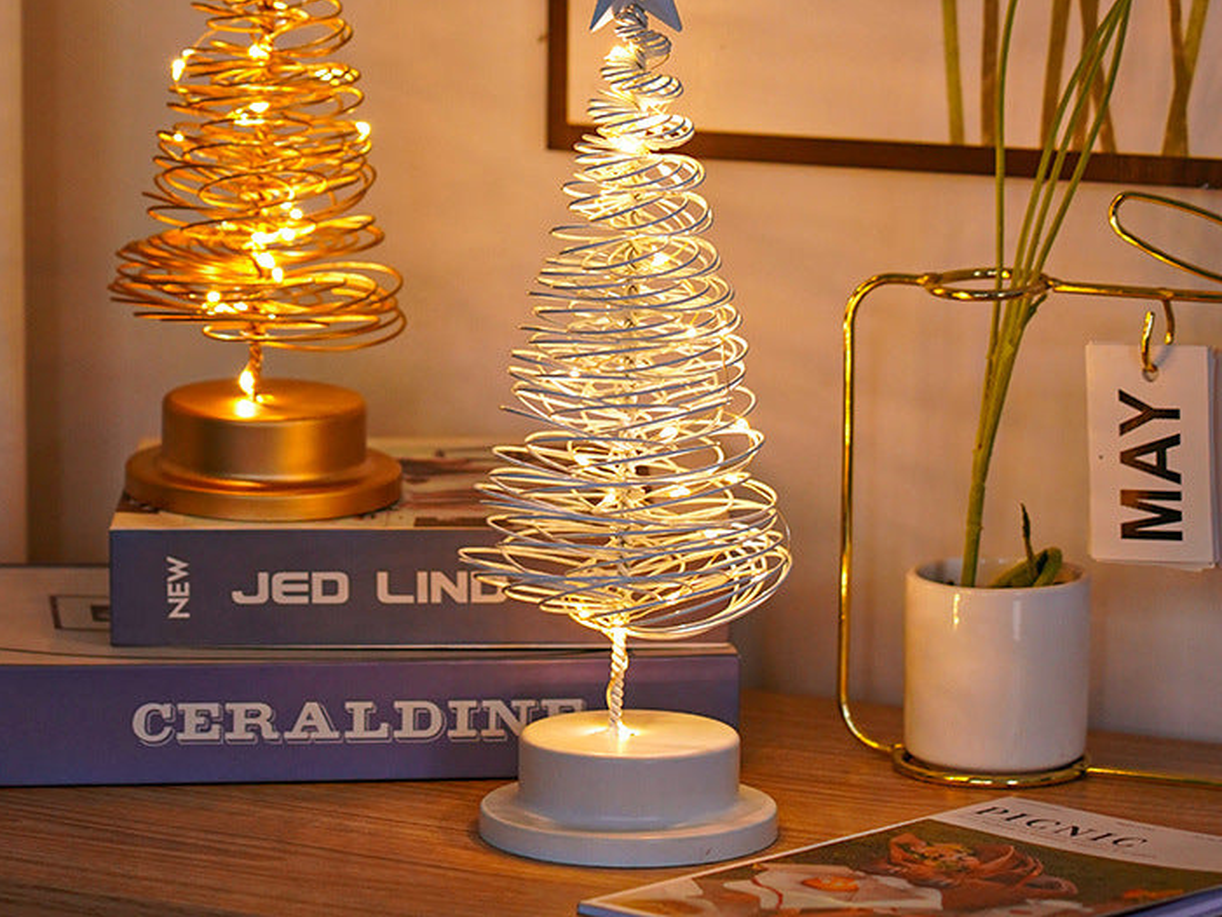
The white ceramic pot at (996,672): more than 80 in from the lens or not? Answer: no
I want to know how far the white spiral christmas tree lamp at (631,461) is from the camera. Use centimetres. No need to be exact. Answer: 89
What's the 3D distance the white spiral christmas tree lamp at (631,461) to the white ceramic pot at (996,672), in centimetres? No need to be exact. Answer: 15
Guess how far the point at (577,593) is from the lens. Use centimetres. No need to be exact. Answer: 90
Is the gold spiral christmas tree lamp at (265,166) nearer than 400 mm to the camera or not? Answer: no
